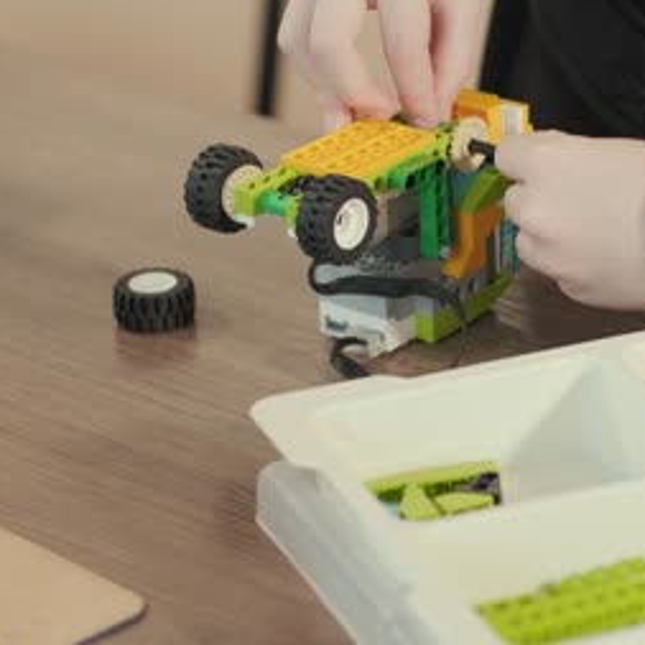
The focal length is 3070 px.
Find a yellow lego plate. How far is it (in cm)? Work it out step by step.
Position in the image: (358, 149)
Edges: (281, 164), (432, 136)
Size in the image = √((432 − 281)² + (164 − 136)²) = 154 px
Real size ≈ 5.3 cm
Distance = focal length × real size / size in the image = 3070 × 5.3 / 154 = 105.7 cm
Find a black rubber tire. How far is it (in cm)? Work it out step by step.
Position in the image: (212, 184)
Edges: (205, 228), (225, 146)
Size in the image = √((225 − 205)² + (228 − 146)²) = 84 px
Real size ≈ 2.9 cm
Distance = focal length × real size / size in the image = 3070 × 2.9 / 84 = 106.0 cm
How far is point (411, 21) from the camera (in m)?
1.125
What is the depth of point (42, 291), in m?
1.141
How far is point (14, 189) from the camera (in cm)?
123.2
